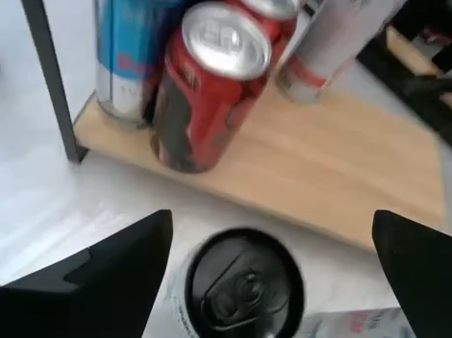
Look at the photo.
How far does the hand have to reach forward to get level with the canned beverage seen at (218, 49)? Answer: 88 millimetres
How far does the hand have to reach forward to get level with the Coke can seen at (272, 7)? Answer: 135 millimetres
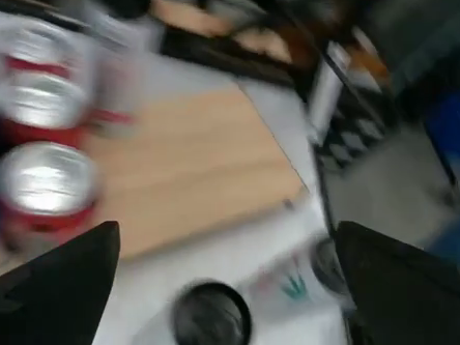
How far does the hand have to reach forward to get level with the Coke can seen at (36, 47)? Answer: 191 millimetres
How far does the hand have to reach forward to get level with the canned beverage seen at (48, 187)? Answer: 98 millimetres
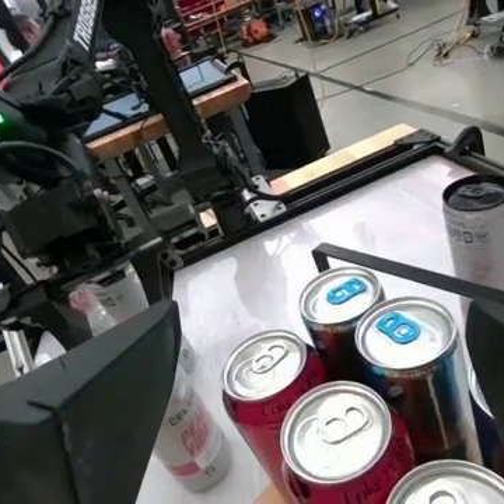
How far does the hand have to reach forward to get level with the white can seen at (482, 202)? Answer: 244 millimetres
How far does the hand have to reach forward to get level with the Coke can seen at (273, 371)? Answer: 123 millimetres
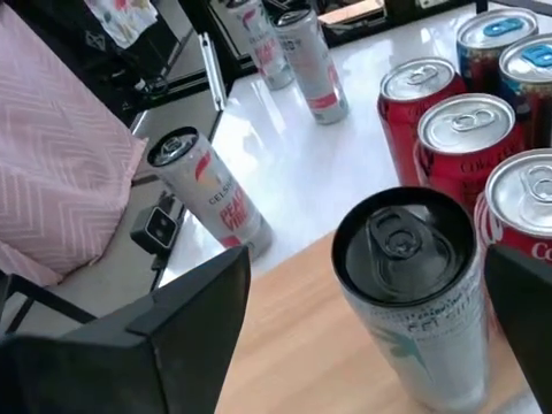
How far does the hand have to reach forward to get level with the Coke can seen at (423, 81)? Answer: 178 millimetres
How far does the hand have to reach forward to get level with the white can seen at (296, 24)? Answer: 407 millimetres
